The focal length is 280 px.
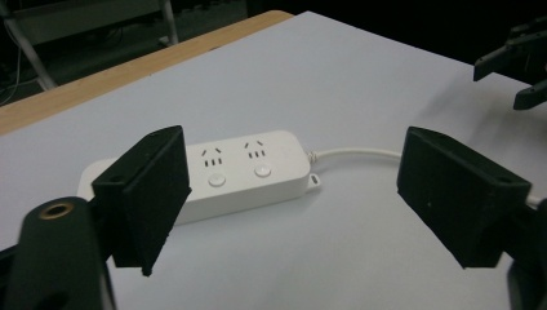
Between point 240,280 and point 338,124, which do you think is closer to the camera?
point 240,280

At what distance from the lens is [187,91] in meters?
0.400

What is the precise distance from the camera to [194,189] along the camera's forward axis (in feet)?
0.797

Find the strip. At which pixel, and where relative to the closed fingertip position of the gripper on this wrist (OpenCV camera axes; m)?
[258, 168], offset (-0.024, 0.010, 0.148)

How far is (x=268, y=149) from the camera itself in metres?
0.280

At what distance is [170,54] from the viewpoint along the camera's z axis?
1.666ft

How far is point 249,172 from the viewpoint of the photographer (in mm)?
258

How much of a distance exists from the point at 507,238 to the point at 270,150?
0.218 m

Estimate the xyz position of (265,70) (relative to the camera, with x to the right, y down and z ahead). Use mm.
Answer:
(-14, -135, 447)

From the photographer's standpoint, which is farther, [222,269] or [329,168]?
[329,168]

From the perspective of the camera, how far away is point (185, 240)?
0.795ft

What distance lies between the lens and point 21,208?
10.20 inches

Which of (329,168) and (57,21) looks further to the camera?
(57,21)

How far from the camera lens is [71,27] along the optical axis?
1.328 meters

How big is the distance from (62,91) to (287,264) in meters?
0.420

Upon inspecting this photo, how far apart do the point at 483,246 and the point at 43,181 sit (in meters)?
0.356

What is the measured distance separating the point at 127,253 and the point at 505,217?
0.321 ft

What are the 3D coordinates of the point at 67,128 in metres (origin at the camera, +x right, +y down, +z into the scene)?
(-0.249, -0.032, 0.336)
